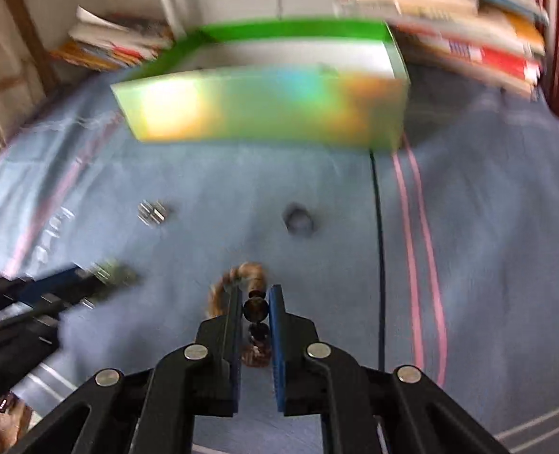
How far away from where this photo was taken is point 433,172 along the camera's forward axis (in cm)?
21.6

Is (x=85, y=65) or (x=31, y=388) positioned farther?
(x=85, y=65)

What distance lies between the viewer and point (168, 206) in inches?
9.06

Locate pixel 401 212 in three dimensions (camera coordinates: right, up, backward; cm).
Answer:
(8.9, 1.0, -20.0)

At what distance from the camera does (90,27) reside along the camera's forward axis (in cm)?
39.3

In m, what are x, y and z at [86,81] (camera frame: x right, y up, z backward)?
(-0.440, 0.337, -0.508)

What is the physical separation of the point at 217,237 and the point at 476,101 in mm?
320

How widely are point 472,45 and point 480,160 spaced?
217 mm

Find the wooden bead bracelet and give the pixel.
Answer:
(243, 280)

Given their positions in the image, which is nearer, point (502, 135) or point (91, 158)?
point (502, 135)

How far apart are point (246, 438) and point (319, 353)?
0.089 m

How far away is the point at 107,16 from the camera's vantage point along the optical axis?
18.53 inches

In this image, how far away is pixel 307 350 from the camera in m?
0.080

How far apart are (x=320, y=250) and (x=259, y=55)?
1.039 ft

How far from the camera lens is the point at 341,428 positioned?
0.051 m

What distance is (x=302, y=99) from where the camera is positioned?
0.715 ft

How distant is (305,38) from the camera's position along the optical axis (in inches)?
13.48

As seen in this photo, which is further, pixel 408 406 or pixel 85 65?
pixel 85 65
